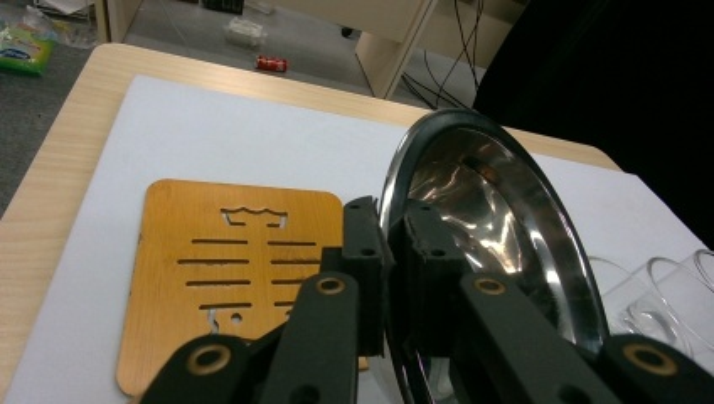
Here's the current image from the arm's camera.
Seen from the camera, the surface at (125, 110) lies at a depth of 11 in.
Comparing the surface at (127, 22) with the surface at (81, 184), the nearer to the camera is the surface at (81, 184).
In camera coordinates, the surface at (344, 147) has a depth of 14 in.
